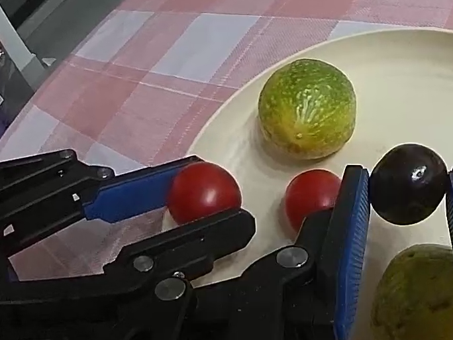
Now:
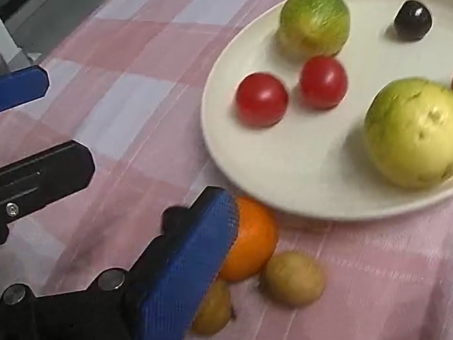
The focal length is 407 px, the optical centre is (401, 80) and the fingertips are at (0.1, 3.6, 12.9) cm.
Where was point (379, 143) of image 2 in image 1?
out of view
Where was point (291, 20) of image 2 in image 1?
[271, 116]
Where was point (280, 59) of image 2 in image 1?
[264, 154]
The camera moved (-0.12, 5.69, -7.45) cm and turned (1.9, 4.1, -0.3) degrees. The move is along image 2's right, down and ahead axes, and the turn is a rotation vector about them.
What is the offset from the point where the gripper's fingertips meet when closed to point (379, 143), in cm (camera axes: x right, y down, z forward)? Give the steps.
In image 1: out of view, so can't triangulate
Depth by eye ≈ 16.6 cm
Right of the camera = (x − centre x) × depth ÷ focal length = (379 − 401) × 16.6 ÷ 407 = -0.9 cm
Down from the camera = (y − centre y) × depth ÷ focal length = (143 − 80) × 16.6 ÷ 407 = 2.6 cm
From the fingertips = (right, down, depth) − fingertips = (-0.9, 2.6, 16.6) − (0.1, 3.6, 12.9) = (-1.0, -1.0, 3.7) cm
If I closed now, would that point be between the fingertips? no
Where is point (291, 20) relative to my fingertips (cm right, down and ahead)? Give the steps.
In image 1: (271, 116)
Lens distortion: small
Without the rotation = (271, 116) rotated by (-1.9, -4.1, 0.3) degrees = (237, 130)
Disparity in y = 130 − 20 = 110 px
Pixels from centre = 130 − 80 = 50 px
Depth = (focal length × move down − pixels from centre × move ahead) ÷ disparity = (407 × 5.69 − 50 × (-7.45)) ÷ 110 = (2315.83 − (-372.5)) ÷ 110 = 2688.33 ÷ 110 = 24.4 cm
Right of the camera ≈ -6.9 cm
Down from the camera ≈ -3.7 cm
From the fingertips = (right, down, depth) − fingertips = (-6.9, -3.7, 24.4) − (0.1, 3.6, 12.9) = (-7.0, -7.3, 11.5) cm
If I closed now, would that point be between the fingertips? no
